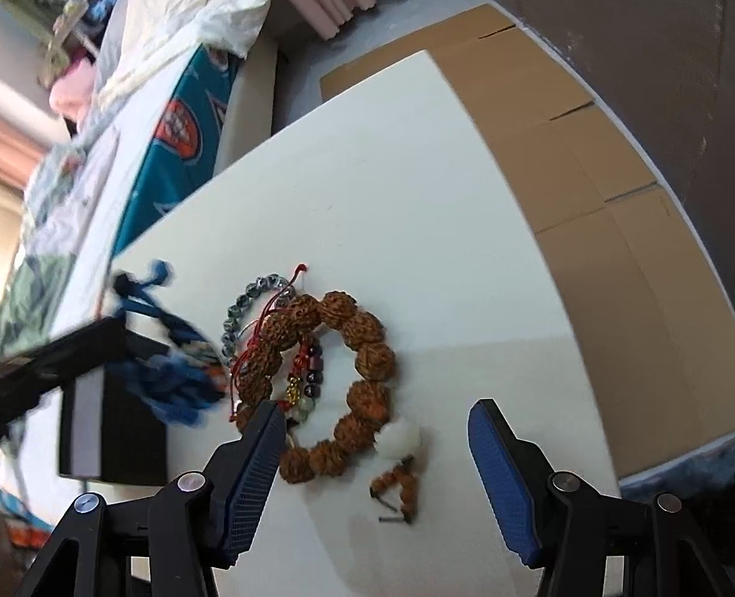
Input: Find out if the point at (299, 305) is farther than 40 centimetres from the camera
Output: nope
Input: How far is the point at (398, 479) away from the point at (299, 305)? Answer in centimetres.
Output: 9.8 centimetres
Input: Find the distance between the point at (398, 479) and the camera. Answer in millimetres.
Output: 151 millimetres
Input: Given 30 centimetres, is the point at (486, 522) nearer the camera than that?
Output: yep
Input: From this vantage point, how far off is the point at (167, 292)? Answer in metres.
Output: 0.312 metres
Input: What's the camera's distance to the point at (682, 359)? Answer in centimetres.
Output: 42.7 centimetres
